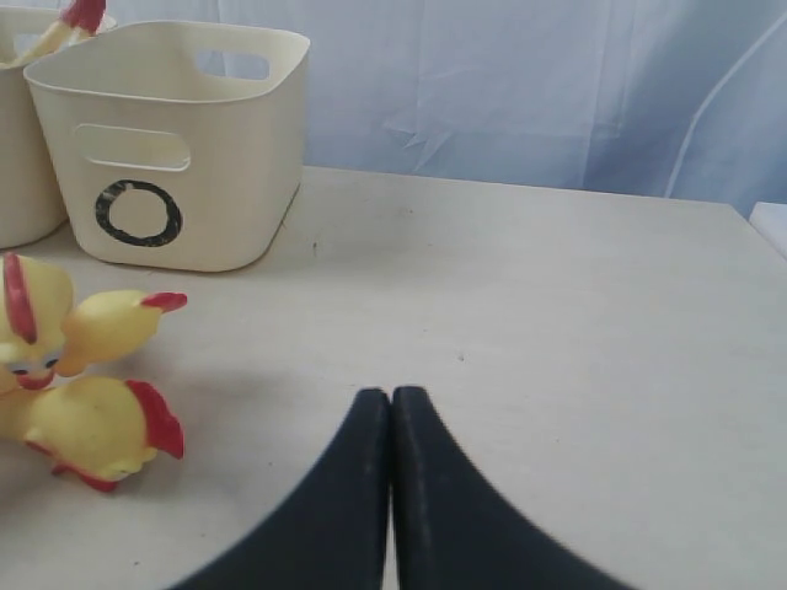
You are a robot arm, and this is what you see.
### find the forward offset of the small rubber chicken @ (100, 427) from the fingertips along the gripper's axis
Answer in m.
0.150 meters

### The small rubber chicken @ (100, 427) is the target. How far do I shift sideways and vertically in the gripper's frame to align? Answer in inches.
Left: 5.5 inches, then down: 4.0 inches

